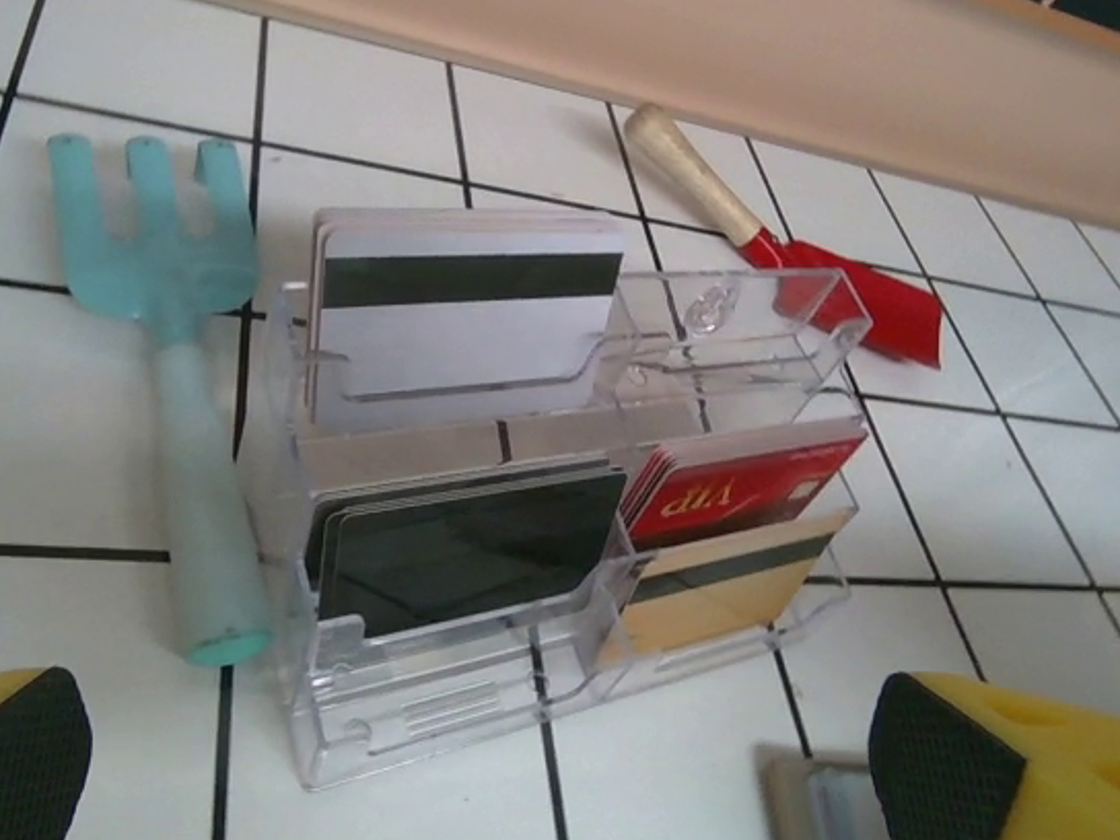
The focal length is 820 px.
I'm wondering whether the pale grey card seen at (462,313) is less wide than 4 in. yes
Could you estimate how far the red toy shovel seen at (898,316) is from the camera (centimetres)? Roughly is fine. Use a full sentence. The red toy shovel seen at (898,316) sits 44 cm from the camera.
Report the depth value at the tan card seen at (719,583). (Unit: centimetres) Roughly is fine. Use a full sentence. The camera sees the tan card seen at (719,583) at a depth of 27 cm.
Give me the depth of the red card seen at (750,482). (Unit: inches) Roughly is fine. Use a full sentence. The red card seen at (750,482) lies at roughly 10 in from the camera.
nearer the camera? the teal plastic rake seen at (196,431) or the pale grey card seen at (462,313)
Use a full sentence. From the camera's viewpoint, the closer of the teal plastic rake seen at (196,431) and the pale grey card seen at (462,313) is the pale grey card.
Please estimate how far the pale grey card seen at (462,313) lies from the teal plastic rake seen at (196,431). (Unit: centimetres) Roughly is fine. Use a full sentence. The estimated distance from the teal plastic rake seen at (196,431) to the pale grey card seen at (462,313) is 10 cm.
